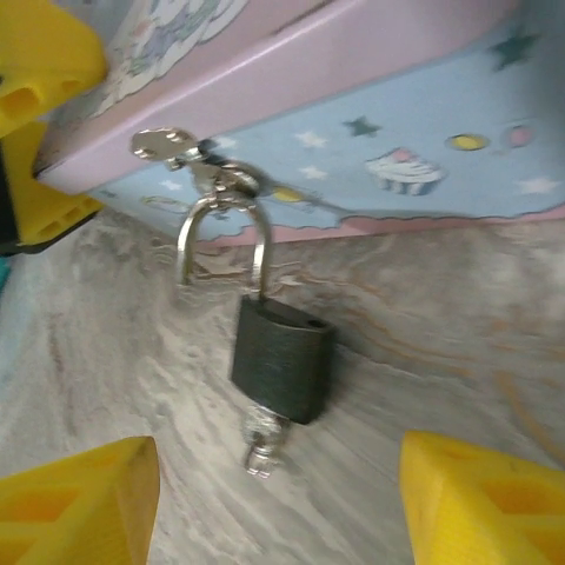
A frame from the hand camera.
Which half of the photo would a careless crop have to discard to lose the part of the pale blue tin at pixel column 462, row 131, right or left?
right
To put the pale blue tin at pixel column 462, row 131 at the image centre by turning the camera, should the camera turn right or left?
right
